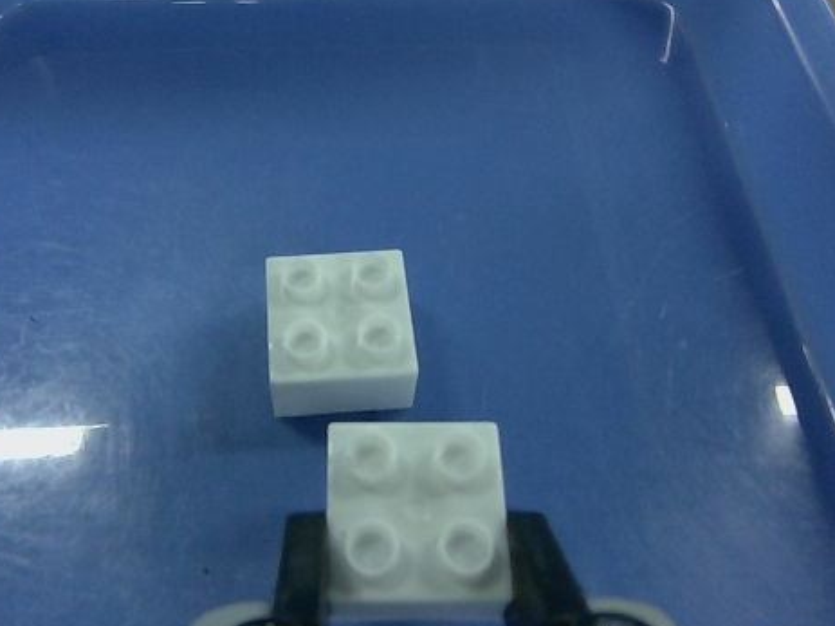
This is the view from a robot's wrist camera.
Does moving the blue tray at (576, 91) to the image centre require increasing its x-coordinate?
A) yes B) no
Answer: B
Which side, right or left, should the arm veer to deliberately nudge the blue tray at (576, 91)?
A) left B) right
Answer: B
